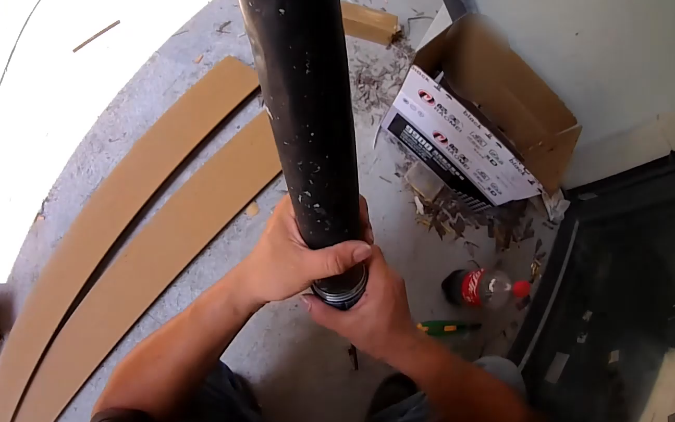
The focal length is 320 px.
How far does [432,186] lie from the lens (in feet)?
2.75

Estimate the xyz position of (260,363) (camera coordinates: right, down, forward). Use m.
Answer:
(-0.179, 0.364, 0.694)

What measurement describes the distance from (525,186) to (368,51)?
0.62 meters

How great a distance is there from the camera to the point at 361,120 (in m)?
0.85

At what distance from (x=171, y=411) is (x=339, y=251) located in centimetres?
24.6

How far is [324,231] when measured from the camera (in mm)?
243

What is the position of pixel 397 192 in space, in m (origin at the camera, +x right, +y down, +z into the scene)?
(0.156, -0.049, 0.828)

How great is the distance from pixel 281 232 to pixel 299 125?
0.377ft

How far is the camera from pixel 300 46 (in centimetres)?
14.1

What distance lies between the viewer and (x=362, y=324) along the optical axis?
317 mm

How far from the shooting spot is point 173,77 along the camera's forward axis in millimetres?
799

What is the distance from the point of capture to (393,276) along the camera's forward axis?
0.34m

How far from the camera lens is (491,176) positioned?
0.66 metres

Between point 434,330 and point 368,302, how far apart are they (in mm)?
545

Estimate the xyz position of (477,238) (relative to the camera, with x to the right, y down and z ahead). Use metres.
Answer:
(0.392, 0.073, 0.840)

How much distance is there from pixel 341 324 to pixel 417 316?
0.53 metres

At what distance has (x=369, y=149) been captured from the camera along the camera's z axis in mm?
842

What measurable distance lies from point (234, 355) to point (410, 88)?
72.5cm
